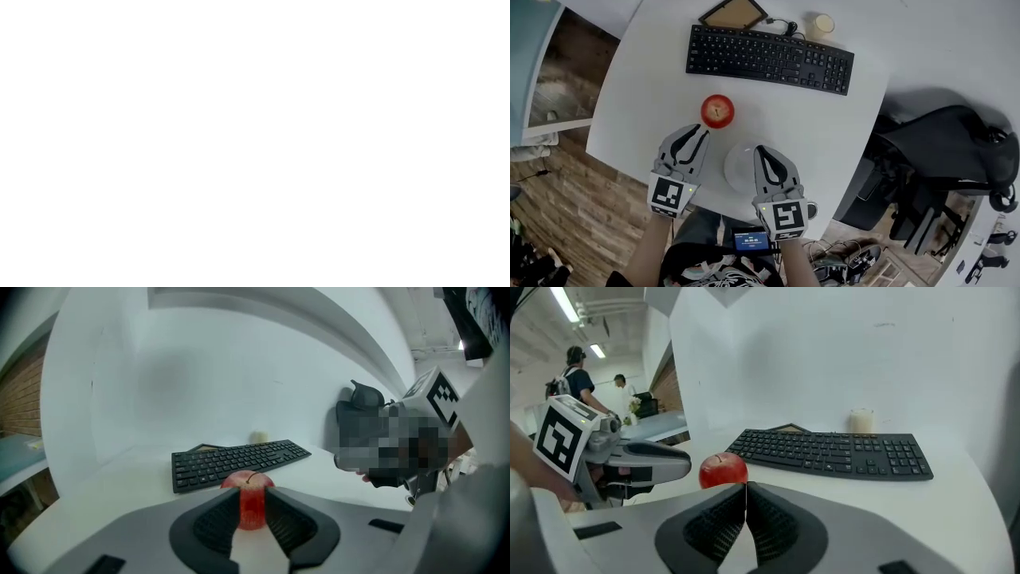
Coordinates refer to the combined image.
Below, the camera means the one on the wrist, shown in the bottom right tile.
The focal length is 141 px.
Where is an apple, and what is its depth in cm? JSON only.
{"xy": [721, 469], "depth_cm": 20.0}
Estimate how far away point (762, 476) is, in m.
0.28
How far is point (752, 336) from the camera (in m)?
0.55
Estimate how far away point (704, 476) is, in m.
0.20
